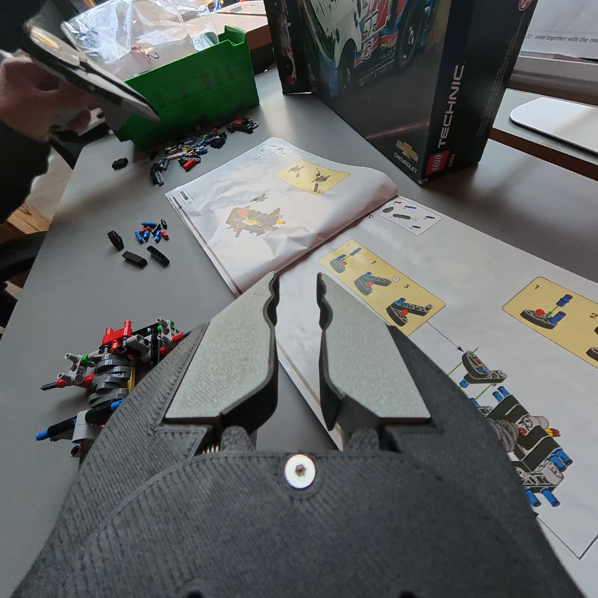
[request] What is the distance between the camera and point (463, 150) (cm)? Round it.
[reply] 24
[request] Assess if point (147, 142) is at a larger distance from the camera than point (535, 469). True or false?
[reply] True
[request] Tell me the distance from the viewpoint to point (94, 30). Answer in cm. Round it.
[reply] 47
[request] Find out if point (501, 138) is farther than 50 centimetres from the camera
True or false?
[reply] False
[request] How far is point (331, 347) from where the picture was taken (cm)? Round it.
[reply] 8
